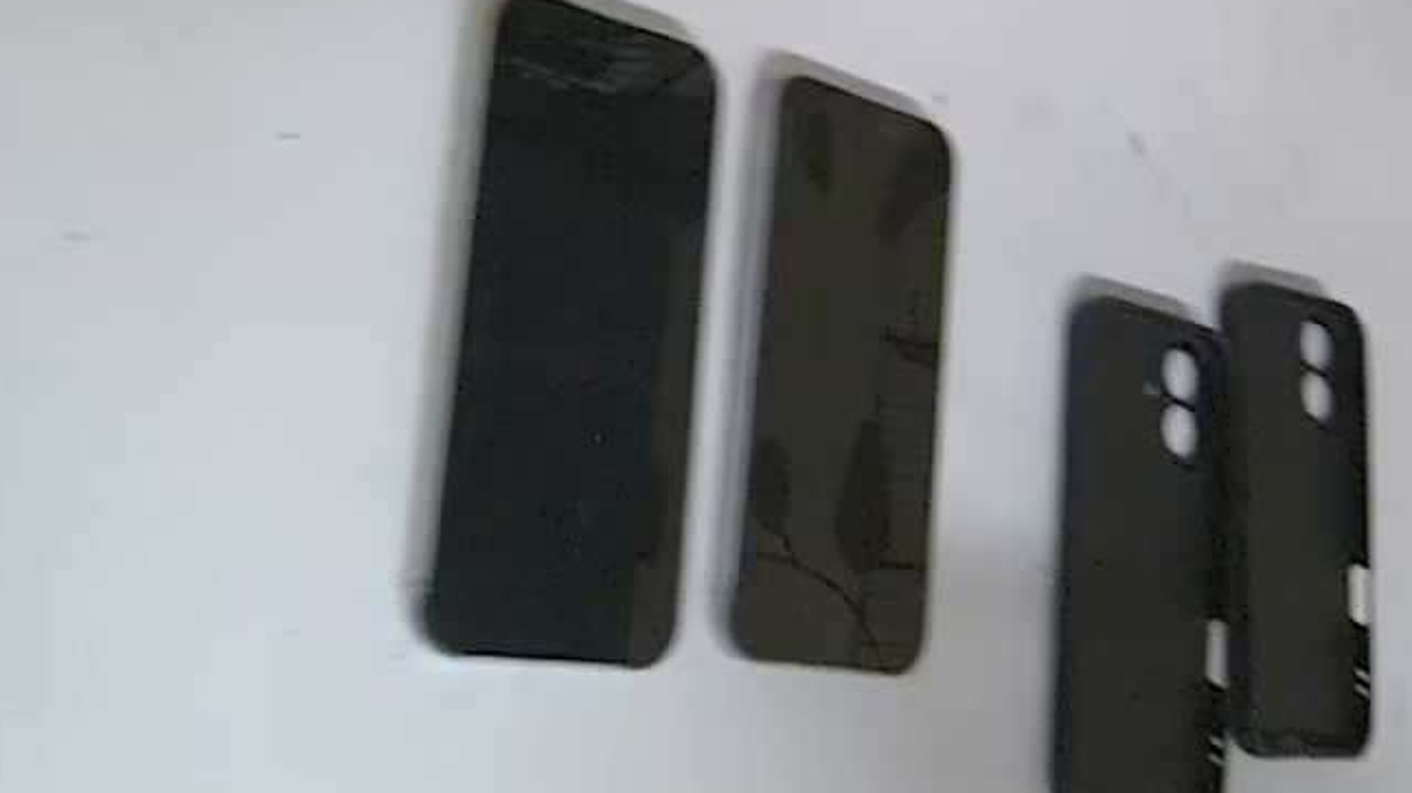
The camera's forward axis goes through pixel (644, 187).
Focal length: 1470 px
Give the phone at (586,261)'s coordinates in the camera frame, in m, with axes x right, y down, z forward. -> -0.015, 0.013, 0.355
